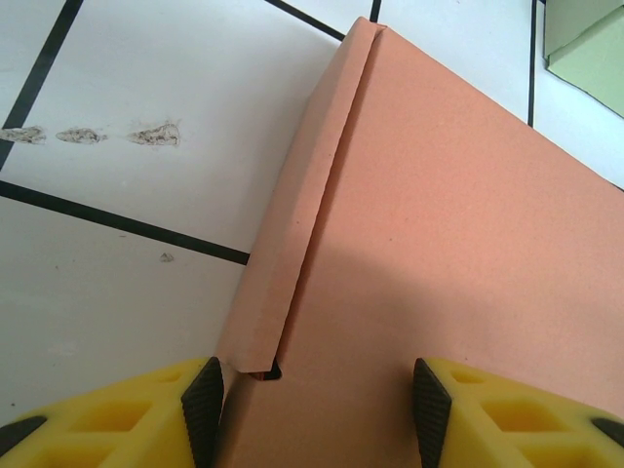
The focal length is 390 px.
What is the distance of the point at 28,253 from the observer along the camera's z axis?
0.100m

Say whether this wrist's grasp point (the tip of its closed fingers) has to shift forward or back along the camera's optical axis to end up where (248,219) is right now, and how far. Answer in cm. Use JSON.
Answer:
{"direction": "forward", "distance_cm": 3.3}

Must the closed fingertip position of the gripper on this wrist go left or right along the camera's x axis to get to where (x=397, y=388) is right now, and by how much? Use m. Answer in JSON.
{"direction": "right", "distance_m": 0.020}

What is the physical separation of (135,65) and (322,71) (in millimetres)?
68

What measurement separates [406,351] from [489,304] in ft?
0.109

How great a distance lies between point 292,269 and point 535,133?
10.6 cm

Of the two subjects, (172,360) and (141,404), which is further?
(172,360)

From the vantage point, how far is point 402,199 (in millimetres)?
105

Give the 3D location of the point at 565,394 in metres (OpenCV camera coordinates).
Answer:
(0.082, 0.050, 0.122)

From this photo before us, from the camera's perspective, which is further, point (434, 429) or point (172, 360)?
point (172, 360)

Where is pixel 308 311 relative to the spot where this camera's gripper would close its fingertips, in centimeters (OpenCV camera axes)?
(-0.2, -1.7, -0.5)

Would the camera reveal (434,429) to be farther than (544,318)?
No

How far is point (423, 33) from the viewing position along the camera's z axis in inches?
7.05

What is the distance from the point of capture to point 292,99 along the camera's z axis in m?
0.142

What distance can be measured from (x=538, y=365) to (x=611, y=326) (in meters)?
0.043

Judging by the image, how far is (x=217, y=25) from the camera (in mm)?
136

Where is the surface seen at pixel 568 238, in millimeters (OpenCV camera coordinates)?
(91, 1, 134)

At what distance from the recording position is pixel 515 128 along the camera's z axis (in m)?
0.132

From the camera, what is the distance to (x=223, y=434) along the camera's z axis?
8.4 centimetres

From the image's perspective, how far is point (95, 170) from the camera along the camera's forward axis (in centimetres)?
11.0

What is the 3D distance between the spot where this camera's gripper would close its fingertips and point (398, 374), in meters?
0.021

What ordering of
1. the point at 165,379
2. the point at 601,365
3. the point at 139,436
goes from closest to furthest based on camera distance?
the point at 139,436 → the point at 165,379 → the point at 601,365

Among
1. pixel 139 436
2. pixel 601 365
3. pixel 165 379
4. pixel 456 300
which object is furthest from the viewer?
pixel 601 365

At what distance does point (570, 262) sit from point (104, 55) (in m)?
0.168

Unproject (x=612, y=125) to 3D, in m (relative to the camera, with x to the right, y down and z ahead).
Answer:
(0.185, -0.068, 0.233)

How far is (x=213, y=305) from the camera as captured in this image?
117 millimetres

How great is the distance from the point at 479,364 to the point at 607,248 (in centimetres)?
8.2
